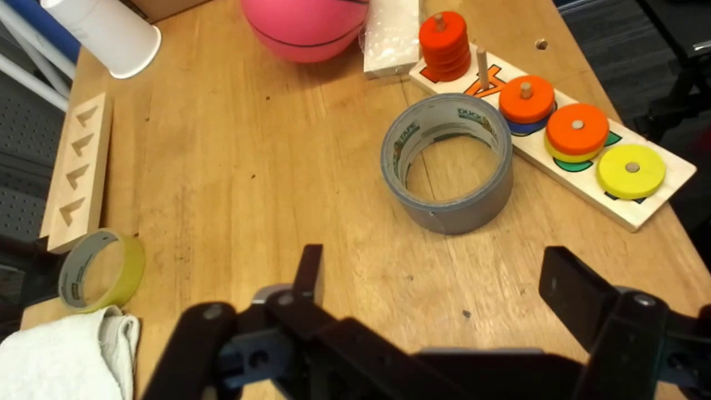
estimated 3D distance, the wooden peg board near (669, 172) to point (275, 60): 37.5 cm
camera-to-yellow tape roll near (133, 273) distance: 39.0 cm
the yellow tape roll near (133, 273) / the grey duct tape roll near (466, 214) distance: 31.7 cm
